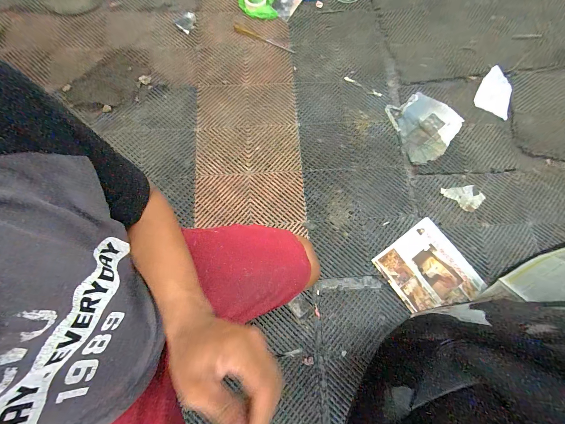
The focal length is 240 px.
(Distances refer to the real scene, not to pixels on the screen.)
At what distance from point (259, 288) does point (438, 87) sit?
110.6cm

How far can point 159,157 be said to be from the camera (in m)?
0.901

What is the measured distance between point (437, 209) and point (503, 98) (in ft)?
1.922

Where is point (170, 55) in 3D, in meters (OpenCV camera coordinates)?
(-0.481, -0.673, 1.026)

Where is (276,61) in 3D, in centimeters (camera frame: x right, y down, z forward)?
(-2.7, -65.3, 103.7)

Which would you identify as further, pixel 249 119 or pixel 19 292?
pixel 249 119

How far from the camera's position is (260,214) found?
2.822 feet

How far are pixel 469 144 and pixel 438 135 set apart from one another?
0.133 meters

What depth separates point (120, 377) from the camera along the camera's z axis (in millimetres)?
385

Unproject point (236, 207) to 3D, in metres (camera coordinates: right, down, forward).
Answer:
(-0.169, -0.015, 0.869)

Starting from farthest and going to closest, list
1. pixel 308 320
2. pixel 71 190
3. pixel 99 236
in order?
pixel 308 320 > pixel 99 236 > pixel 71 190

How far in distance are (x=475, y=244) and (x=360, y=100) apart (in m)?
0.695

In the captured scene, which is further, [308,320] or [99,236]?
[308,320]

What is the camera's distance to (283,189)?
2.933 ft

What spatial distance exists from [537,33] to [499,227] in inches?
40.71

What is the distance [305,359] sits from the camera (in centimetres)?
76.0

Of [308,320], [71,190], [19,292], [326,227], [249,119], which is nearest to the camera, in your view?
[19,292]

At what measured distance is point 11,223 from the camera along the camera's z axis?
0.183 meters

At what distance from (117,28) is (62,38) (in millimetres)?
226

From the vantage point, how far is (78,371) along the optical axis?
0.279 m

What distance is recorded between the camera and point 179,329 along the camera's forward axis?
0.263 meters

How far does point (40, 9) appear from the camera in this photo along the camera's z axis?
0.965 meters

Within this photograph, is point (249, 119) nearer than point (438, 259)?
No
